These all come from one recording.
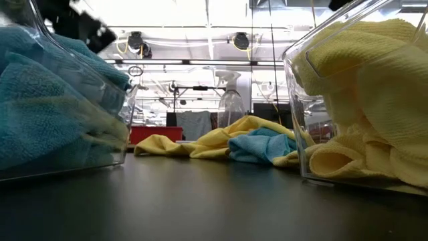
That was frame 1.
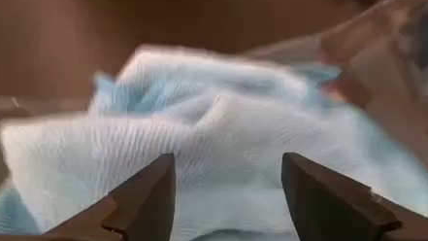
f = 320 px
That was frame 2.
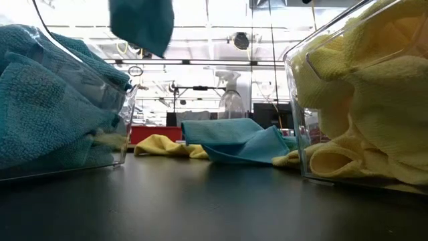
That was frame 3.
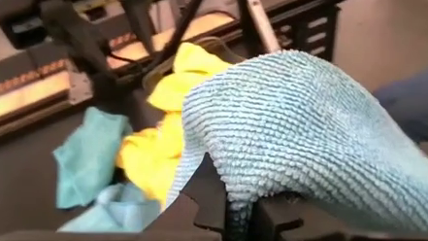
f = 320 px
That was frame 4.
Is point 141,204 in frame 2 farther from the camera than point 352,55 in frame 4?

No

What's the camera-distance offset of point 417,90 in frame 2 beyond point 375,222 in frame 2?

21.0 centimetres

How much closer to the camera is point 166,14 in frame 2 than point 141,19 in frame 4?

6.4 centimetres

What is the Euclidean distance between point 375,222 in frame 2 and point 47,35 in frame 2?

24.6 centimetres

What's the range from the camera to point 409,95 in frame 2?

26.9 centimetres

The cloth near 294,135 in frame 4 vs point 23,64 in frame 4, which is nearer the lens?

The cloth near 294,135 in frame 4

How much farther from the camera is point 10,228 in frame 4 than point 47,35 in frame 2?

27.7 centimetres

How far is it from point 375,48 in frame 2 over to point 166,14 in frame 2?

18.1 centimetres

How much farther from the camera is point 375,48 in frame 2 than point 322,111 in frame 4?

18.3 centimetres

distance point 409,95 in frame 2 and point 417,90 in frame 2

1.0 centimetres

